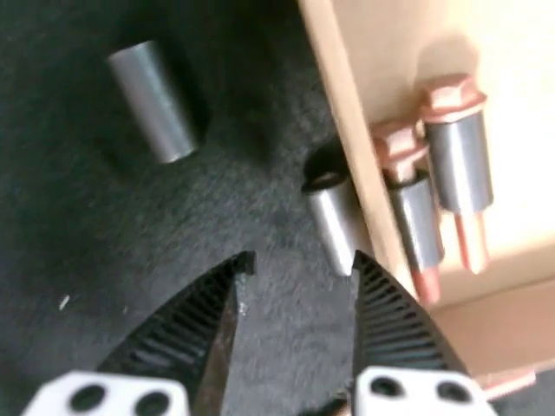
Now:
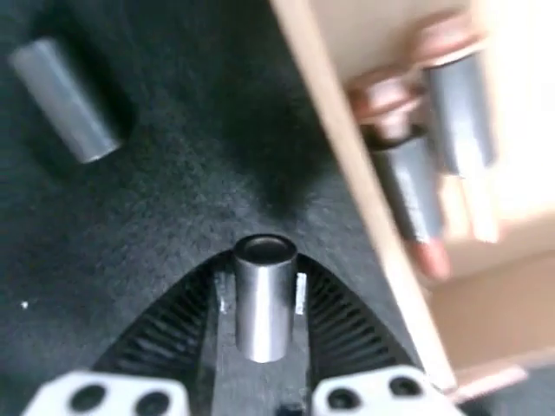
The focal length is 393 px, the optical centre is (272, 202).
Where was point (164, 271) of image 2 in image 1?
hidden
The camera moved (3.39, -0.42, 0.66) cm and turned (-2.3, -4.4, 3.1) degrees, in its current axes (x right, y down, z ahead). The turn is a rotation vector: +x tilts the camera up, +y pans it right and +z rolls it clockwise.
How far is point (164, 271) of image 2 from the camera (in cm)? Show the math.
In image 1: hidden, so can't triangulate
Depth by eye ≈ 16.6 cm
